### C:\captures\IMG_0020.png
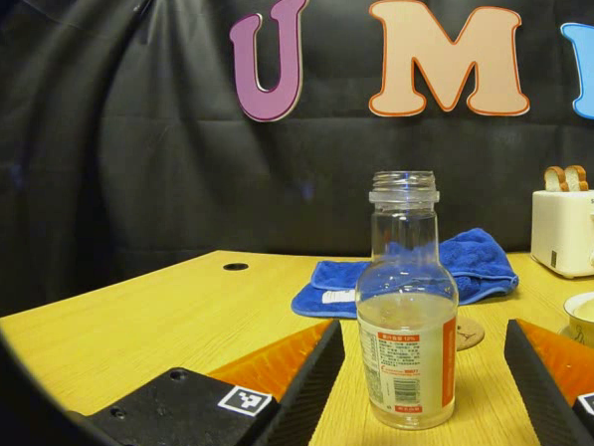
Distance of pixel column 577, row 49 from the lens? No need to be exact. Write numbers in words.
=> Four hundred two millimetres.
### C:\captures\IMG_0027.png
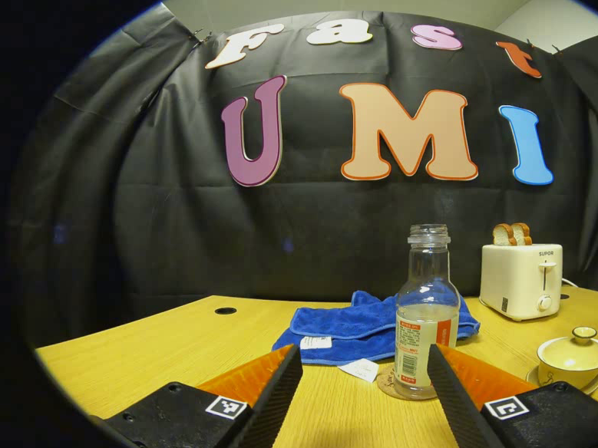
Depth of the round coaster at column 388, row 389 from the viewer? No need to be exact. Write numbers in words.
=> One hundred eighty-four millimetres.
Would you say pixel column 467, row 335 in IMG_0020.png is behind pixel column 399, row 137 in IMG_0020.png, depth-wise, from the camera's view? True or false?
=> False.
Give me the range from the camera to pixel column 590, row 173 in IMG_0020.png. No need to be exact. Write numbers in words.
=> Four hundred forty-nine millimetres.
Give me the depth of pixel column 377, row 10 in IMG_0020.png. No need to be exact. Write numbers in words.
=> Five hundred fifty millimetres.
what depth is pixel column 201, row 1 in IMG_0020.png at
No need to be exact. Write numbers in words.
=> Seven hundred fifteen millimetres.
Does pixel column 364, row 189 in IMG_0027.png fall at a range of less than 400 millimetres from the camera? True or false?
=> False.
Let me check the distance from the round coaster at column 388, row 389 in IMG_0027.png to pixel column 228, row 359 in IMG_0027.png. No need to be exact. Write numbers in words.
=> Two hundred nineteen millimetres.
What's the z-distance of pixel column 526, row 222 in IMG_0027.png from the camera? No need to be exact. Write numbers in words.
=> Four hundred twenty-six millimetres.
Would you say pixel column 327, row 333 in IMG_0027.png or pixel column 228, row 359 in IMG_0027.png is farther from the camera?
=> Pixel column 327, row 333 in IMG_0027.png.
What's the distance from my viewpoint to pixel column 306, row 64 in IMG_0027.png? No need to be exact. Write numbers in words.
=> Six hundred fifteen millimetres.
